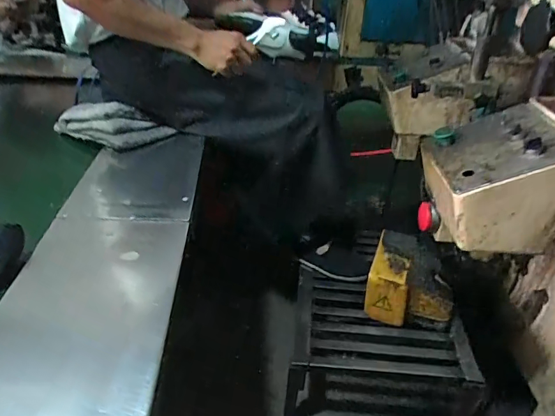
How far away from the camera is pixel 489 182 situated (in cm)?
74.6

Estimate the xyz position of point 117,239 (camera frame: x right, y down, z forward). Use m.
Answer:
(-0.260, 0.051, 0.707)

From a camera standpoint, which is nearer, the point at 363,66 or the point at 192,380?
the point at 192,380

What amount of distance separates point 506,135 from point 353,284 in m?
0.644

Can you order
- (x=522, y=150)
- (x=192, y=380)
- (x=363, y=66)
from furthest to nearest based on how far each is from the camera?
(x=363, y=66)
(x=192, y=380)
(x=522, y=150)

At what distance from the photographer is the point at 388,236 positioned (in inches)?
49.79

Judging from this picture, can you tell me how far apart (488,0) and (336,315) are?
33.14 inches

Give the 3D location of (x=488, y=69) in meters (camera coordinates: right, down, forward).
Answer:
(0.525, -0.344, 1.082)

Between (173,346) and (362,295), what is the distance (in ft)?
1.815

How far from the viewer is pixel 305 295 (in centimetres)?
126.1

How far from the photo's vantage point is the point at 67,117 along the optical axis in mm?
1006

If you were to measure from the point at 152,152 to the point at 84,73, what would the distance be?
470 mm

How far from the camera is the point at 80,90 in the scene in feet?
4.092

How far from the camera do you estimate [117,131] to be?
3.067ft

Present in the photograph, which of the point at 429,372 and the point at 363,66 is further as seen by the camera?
the point at 363,66

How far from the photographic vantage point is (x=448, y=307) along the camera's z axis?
1.138m

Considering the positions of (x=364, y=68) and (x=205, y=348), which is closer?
(x=205, y=348)

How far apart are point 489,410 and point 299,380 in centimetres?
52.2

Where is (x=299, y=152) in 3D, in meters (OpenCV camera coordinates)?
(0.066, -0.168, 1.310)

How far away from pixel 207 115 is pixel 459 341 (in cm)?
88.0

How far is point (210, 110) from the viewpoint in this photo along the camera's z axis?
1.107 meters

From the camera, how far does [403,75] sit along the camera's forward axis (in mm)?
1302

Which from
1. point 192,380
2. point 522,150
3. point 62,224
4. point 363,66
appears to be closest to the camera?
point 62,224
